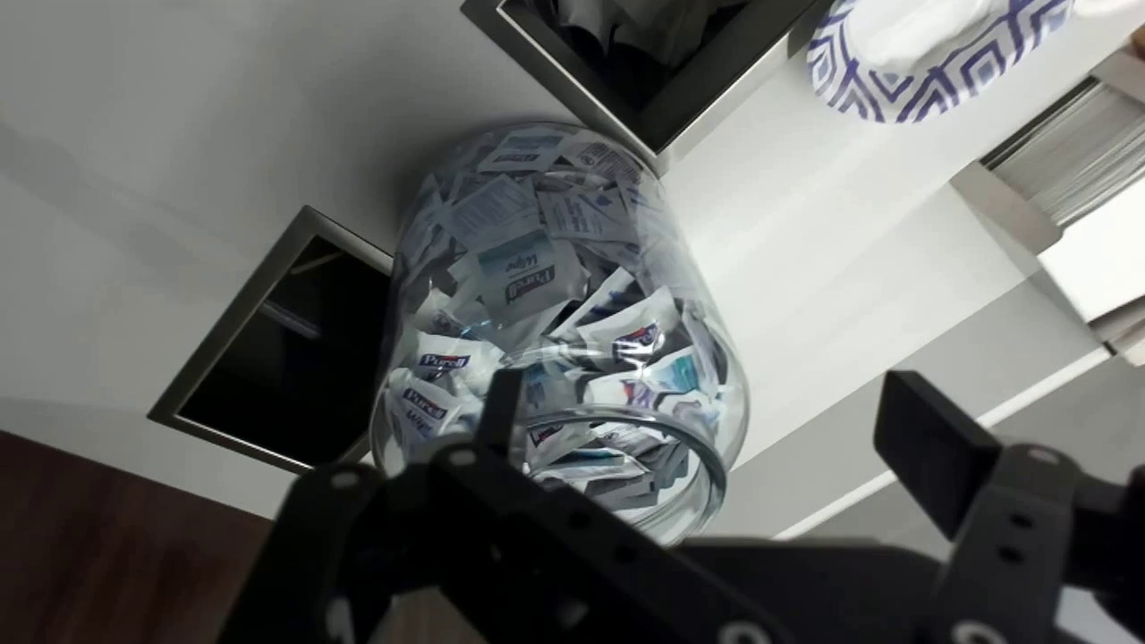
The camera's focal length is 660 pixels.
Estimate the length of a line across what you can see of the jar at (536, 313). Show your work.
Physical size ≈ 21.0 cm
Edges: (392, 277), (738, 363)
Size in pixels = √((738 - 392)² + (363 - 277)²) = 357 px
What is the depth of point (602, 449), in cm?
39.6
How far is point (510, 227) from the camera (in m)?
0.358
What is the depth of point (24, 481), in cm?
58.1
